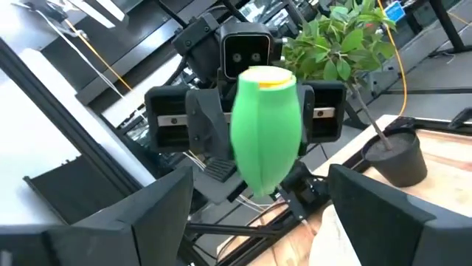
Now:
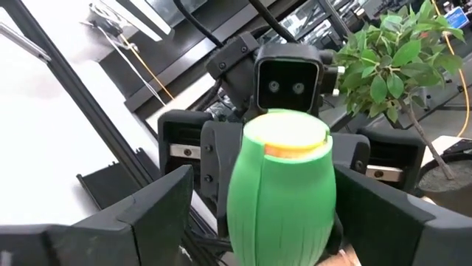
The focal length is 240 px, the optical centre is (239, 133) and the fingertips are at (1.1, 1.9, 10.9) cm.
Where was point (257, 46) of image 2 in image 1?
[217, 26]
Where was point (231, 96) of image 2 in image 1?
[196, 71]
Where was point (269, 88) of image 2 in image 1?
[233, 59]
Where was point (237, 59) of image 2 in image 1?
[201, 38]
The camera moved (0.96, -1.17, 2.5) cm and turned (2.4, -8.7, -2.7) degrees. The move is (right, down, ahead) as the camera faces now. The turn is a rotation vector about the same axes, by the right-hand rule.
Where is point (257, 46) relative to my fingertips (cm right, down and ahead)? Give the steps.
Match in image 1: (217, 26)
Lens distortion: small
With the camera's turn undone = (217, 26) rotated by (-2.4, 8.7, 2.7) degrees = (258, 38)
Shift in y = 38 - 46 = -8 px, too small to triangulate
Depth by eye ~ 23.7 cm
Right of the camera = (x - centre x) * depth / focal length = (257 - 239) * 23.7 / 240 = 1.8 cm
Down from the camera = (y - centre y) * depth / focal length = (46 - 133) * 23.7 / 240 = -8.6 cm
Offset = (right, down, depth) - fingertips = (1.8, -8.6, 23.7) - (1.1, 1.9, 10.9) = (0.7, -10.5, 12.8) cm
Between the fingers? no
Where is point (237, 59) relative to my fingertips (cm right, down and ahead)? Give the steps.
Match in image 1: (201, 38)
Lens distortion: small, but the parallax is too slight for a reliable depth
Depth by eye ~ 23.7 cm
Right of the camera = (x - centre x) * depth / focal length = (237 - 239) * 23.7 / 240 = -0.2 cm
Down from the camera = (y - centre y) * depth / focal length = (59 - 133) * 23.7 / 240 = -7.3 cm
Offset = (right, down, depth) - fingertips = (-0.2, -7.3, 23.7) - (1.1, 1.9, 10.9) = (-1.3, -9.2, 12.8) cm
Between the fingers? no
